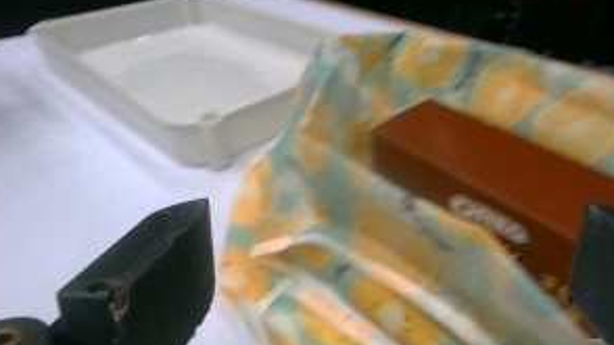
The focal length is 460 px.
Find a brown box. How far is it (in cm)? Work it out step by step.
Pixel: (504, 182)
Edge pixels: (547, 289), (597, 172)
Size in the image = √((597 − 547)² + (289 − 172)²) = 127 px
Actual size ≈ 5.9 cm
Depth = focal length × actual size / size in the image = 460 × 5.9 / 127 = 21.4 cm
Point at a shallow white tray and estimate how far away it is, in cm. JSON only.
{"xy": [189, 61], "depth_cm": 47.7}
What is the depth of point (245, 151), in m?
0.33
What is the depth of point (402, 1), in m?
1.69
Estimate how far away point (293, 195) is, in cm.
23.7
